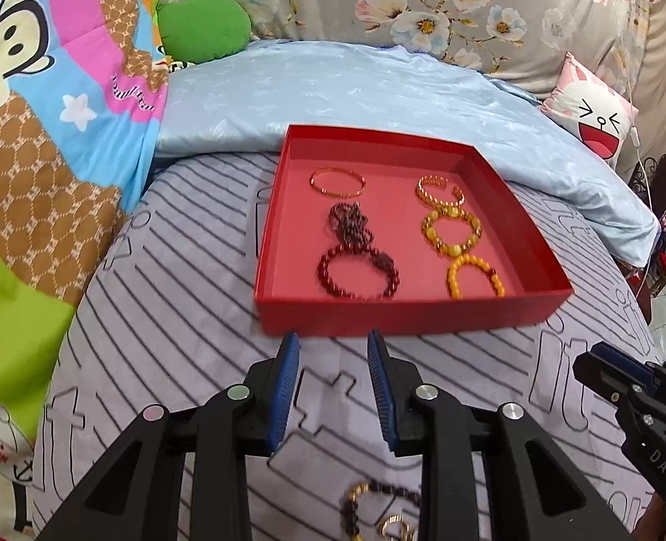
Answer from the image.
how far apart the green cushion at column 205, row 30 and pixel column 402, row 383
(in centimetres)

96.5 centimeters

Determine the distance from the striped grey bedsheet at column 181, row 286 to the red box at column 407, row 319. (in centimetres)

17.0 centimeters

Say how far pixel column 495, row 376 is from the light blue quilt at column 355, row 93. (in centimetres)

47.3 centimeters

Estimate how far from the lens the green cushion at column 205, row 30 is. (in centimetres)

56.5 centimeters

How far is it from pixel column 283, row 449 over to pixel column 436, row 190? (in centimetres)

30.8 centimeters

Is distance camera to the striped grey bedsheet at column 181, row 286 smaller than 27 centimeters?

yes

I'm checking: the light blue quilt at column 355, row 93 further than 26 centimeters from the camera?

yes

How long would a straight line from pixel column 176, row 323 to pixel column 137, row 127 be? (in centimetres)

30.8 centimeters

